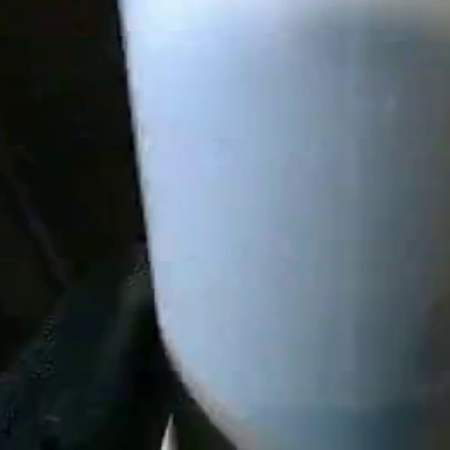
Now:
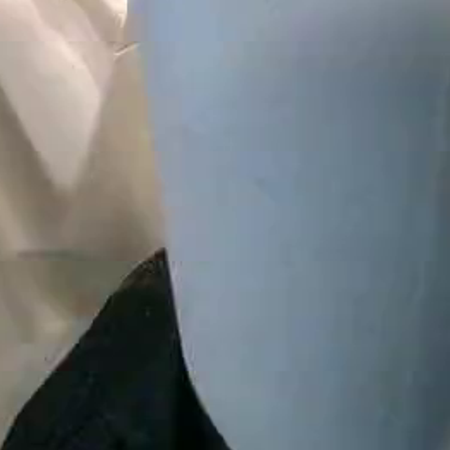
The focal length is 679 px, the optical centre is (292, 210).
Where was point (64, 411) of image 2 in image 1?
on the gripper
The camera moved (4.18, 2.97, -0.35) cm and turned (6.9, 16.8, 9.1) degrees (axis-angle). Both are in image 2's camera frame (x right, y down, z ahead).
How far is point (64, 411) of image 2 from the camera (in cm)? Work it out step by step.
In image 1: it moves with the camera, so can't triangulate
Depth by eye: about 6.5 cm
